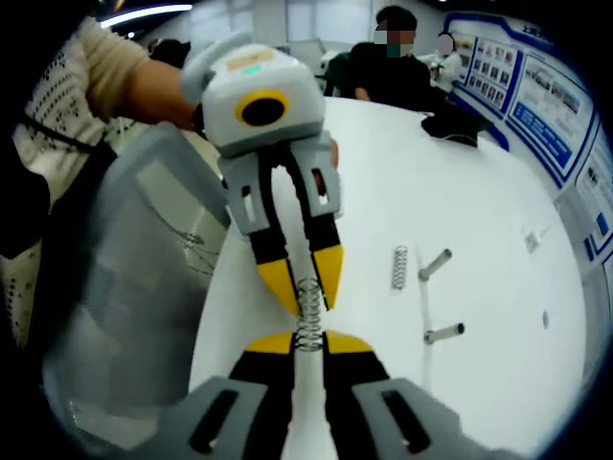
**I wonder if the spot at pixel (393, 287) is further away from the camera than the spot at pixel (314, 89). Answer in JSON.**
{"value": true}

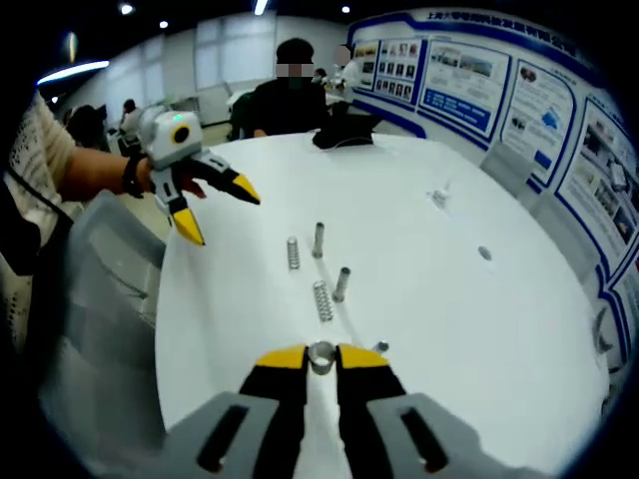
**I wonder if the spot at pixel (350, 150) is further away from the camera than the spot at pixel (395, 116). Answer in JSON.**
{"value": false}

